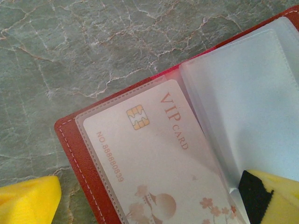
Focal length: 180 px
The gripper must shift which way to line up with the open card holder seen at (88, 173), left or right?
left
